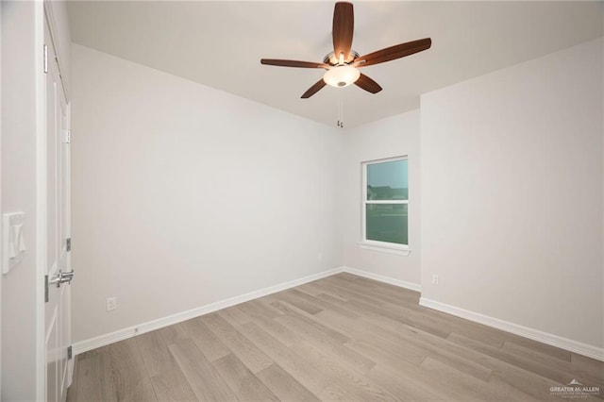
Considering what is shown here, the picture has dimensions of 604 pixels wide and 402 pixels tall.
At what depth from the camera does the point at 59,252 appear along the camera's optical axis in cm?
146

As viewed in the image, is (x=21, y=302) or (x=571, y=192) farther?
(x=571, y=192)

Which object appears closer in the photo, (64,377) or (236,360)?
(64,377)

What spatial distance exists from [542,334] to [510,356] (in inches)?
21.6

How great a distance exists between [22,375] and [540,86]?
3.90 m

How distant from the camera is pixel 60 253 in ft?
4.93

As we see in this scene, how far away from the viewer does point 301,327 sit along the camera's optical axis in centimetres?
258

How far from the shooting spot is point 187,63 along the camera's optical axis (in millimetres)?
2465

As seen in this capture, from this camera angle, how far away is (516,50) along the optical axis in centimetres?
224

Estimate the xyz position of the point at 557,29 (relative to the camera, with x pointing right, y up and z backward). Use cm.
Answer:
(207, 139, -198)

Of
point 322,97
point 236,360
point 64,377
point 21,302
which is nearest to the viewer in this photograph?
point 21,302

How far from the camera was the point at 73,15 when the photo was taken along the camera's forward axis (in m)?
1.83

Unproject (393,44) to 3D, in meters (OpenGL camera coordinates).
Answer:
(0.80, 1.38, -2.15)

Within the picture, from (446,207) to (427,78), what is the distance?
1519mm

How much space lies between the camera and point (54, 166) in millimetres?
1290

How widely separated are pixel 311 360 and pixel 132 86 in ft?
10.1

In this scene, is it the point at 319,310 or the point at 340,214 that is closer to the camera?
the point at 319,310

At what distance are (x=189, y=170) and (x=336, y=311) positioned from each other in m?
2.42

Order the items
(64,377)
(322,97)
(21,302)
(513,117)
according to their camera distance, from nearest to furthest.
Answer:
(21,302), (64,377), (513,117), (322,97)

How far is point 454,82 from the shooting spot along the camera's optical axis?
2850mm

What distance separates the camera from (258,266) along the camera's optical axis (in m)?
3.44

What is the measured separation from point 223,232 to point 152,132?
1357 millimetres

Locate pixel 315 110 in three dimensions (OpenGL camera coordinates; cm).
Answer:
(21, 139, -376)
